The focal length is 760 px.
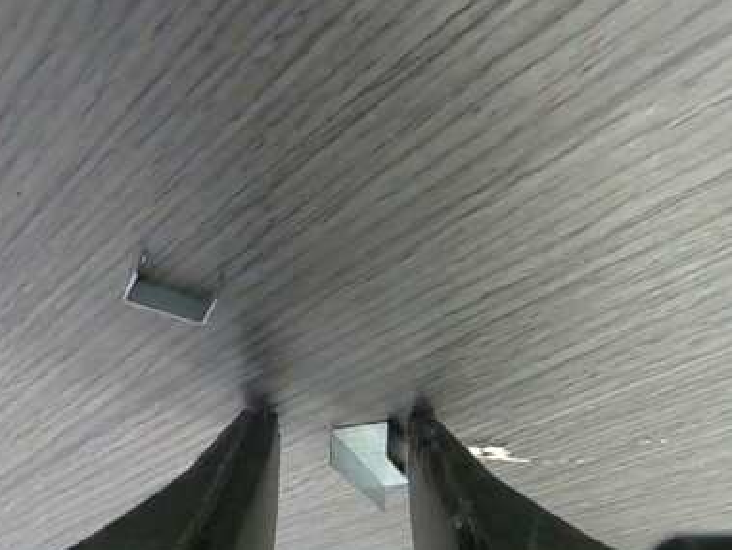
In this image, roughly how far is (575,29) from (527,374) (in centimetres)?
6.8

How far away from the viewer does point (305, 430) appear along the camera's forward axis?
0.499ft

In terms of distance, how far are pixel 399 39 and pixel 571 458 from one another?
10.9cm

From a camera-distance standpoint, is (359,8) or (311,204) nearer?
(359,8)

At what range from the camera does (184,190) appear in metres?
0.098

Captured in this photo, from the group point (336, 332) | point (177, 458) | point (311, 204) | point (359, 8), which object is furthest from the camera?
point (177, 458)

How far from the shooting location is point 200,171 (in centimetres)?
9.5

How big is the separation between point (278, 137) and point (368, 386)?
0.060m

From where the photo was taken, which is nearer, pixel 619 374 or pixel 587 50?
pixel 587 50

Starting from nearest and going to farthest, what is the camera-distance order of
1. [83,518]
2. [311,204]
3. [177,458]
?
[311,204] → [177,458] → [83,518]

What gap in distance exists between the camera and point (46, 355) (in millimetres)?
132

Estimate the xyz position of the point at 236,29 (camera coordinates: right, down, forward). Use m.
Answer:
(-0.013, -0.025, 0.079)

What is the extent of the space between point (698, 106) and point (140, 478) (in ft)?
0.479

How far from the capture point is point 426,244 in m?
0.105

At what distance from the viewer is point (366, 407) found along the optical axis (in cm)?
14.4

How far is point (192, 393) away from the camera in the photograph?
0.142m

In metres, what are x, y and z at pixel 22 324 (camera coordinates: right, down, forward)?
(-0.058, 0.008, 0.125)

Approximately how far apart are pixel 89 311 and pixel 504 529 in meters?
0.074

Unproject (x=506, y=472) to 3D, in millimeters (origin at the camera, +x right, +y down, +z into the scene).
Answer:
(31, 44, 165)

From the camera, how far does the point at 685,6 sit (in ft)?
0.247

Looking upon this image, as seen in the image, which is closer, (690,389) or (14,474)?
(690,389)

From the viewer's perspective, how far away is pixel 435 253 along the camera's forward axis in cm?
10.7

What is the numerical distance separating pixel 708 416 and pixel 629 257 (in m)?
0.054
